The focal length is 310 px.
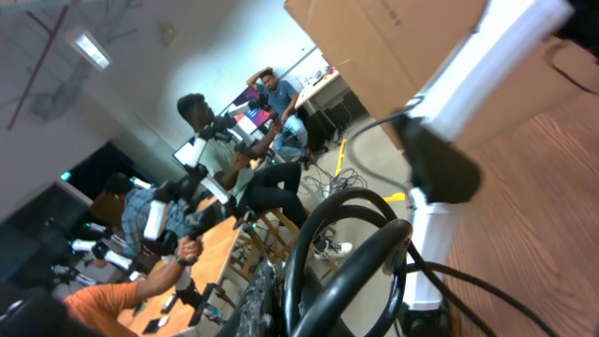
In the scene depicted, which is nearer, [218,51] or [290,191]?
[290,191]

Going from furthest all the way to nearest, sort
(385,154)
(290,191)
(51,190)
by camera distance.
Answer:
(51,190), (385,154), (290,191)

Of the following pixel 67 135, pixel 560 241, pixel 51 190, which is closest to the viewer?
pixel 560 241

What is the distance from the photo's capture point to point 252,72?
4.558 m

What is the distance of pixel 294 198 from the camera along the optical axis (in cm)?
228.9

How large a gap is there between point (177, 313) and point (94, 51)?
4.091 m

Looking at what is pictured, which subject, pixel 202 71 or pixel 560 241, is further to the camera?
pixel 202 71

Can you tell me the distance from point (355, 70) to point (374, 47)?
78 mm

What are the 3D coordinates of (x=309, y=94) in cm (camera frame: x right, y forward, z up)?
(15.2, 447.4, 108.4)

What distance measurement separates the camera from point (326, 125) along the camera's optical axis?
4.888 metres

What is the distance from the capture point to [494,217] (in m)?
0.722

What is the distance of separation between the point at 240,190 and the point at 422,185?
1941 mm

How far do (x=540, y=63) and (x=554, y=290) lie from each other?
57.0cm

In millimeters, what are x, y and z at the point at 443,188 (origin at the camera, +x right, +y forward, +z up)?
(183, 392, -26)

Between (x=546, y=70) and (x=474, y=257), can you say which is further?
(x=546, y=70)

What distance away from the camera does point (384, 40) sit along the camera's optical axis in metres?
0.818

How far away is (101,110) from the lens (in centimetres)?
476.7

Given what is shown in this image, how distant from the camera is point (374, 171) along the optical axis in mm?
3103

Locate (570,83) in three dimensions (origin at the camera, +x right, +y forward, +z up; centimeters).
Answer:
(70.4, 79.9, 22.1)

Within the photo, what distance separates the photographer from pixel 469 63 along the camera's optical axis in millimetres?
358

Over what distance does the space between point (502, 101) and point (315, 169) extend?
3.252m

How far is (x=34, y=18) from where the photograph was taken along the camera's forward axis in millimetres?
3623

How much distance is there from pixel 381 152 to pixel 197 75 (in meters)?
2.993
